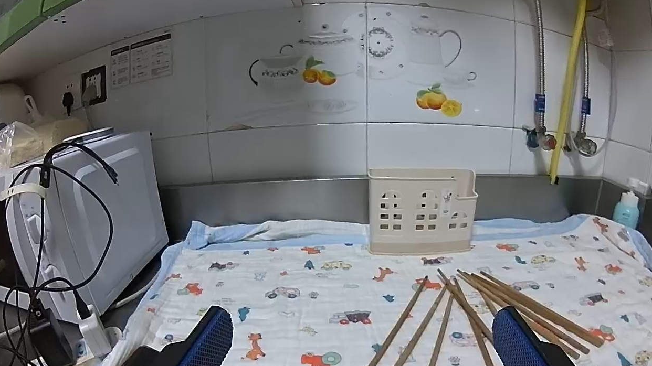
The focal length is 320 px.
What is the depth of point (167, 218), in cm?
62.9
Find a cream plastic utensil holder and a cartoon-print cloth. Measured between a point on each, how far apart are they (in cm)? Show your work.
Cream plastic utensil holder: at (421, 208), depth ≈ 54.8 cm
Cartoon-print cloth: at (313, 308), depth ≈ 43.3 cm
Difference across the image ≈ 22.0 cm
Depth difference = 54.8 - 43.3 = 11.5 cm
Straight-line distance = √(difference across the image² + depth difference²) = √(22.0² + 11.5²) = 24.8 cm
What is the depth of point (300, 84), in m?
0.59
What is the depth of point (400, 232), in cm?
56.5
